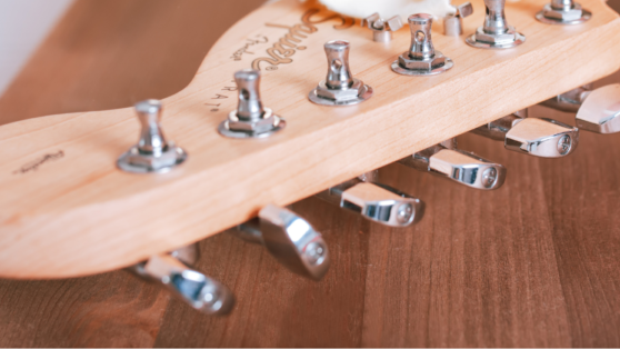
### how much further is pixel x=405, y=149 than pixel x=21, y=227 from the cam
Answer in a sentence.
Depth difference is 4.7 centimeters.

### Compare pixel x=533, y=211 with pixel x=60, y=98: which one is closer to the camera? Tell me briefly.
Should be pixel x=533, y=211.

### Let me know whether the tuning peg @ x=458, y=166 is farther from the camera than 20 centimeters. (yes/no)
yes

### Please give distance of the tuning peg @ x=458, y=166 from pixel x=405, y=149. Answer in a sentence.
It comes to 2.0 centimeters.

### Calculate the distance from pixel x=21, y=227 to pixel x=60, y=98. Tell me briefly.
~17.8 centimeters

